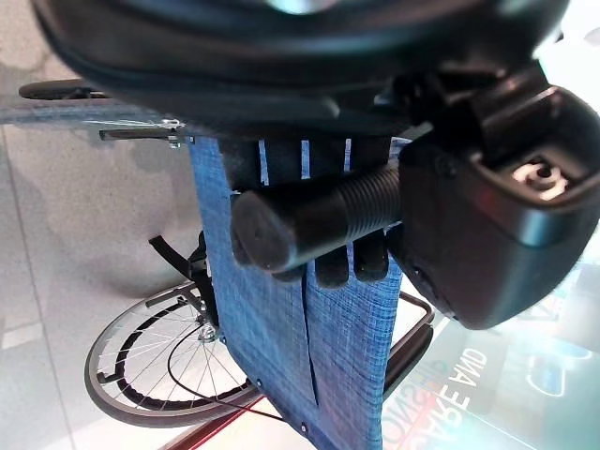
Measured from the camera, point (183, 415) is 572 millimeters away.
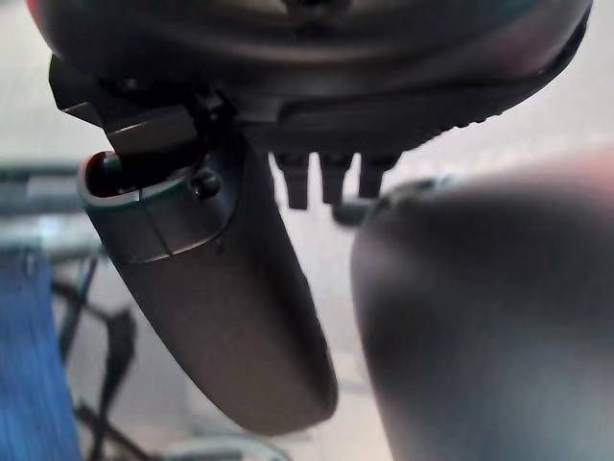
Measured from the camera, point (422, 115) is 62 millimeters away.
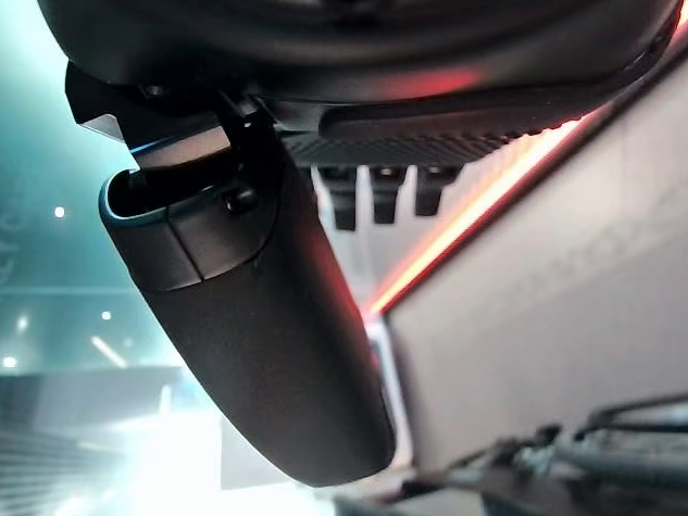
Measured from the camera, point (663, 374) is 588 millimeters away.
